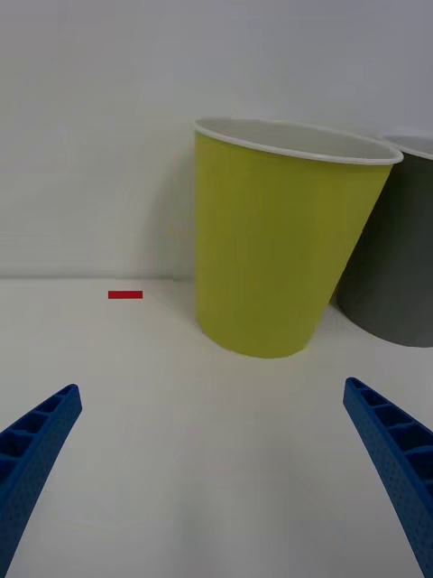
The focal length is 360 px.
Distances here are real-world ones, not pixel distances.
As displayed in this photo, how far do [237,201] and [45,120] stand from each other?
0.844 ft

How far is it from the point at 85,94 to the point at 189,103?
117mm

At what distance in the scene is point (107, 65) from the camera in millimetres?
381

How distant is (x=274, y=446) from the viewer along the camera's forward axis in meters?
0.31

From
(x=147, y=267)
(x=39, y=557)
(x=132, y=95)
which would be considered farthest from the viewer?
(x=147, y=267)

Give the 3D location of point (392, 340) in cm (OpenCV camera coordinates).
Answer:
(23.2, 6.5, 46.1)

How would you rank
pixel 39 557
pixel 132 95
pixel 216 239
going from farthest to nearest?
pixel 132 95 > pixel 216 239 > pixel 39 557

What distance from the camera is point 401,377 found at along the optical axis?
40.8 centimetres

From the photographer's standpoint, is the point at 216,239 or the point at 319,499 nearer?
the point at 319,499

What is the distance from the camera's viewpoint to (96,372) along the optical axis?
0.36 m

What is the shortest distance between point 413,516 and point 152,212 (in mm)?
440

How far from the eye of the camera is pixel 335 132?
1.386 ft

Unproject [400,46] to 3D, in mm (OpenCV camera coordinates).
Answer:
(224, -295, 424)

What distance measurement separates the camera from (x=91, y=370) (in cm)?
36.7

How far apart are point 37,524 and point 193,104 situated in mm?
429

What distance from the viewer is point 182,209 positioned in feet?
1.57

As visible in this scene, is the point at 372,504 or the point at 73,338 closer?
the point at 372,504

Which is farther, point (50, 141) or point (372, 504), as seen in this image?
point (50, 141)

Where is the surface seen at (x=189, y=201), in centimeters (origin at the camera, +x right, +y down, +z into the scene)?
(-3.4, -12.0, 47.7)

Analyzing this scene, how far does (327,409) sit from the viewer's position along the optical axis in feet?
1.17

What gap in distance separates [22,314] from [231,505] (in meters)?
0.33

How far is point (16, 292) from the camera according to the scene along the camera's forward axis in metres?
0.47

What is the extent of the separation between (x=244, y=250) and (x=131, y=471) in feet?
0.70
